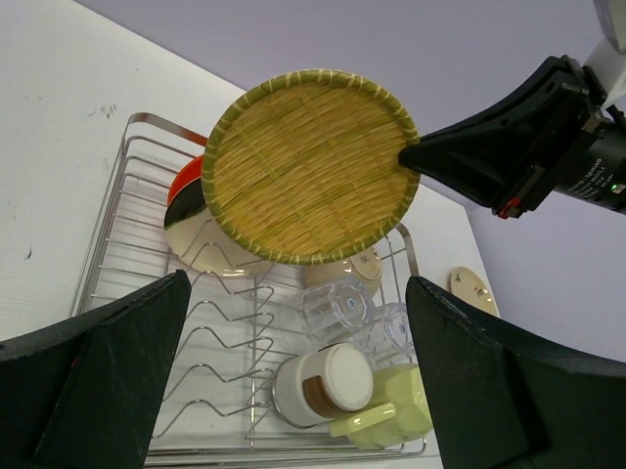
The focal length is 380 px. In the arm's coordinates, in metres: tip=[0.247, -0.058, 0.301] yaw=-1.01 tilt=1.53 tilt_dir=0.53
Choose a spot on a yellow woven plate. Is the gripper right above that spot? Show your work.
Yellow woven plate: pixel (305, 183)
Going straight down, the gripper lands at: (108, 410)
Gap right in the picture ≈ 0.058 m
Gap up in the picture ≈ 0.151 m
Picture right, in the arm's axes = (cos(yaw), sin(yaw)) = (cos(-1.01), sin(-1.01)) = (0.532, -0.847)
Picture up, in the arm's axes = (-sin(yaw), cos(yaw)) = (0.847, 0.532)
Move = gap right · picture right + gap up · picture up = 0.058 · (0.532, -0.847) + 0.151 · (0.847, 0.532) = (0.159, 0.031) m
Target = tip + move = (0.247, -0.058) + (0.159, 0.031) = (0.406, -0.027) m
Distance to move = √(0.159² + 0.031²) = 0.162 m
Lined up (within 0.02 m)? 0.162 ≥ 0.02, so no
